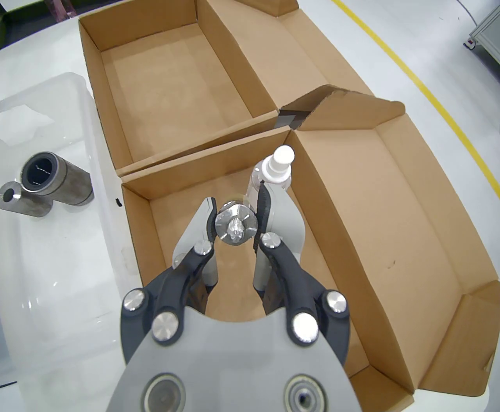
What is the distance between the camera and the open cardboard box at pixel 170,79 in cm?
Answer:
about 32.4 cm
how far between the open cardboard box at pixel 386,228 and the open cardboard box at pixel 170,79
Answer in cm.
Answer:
about 41.1 cm
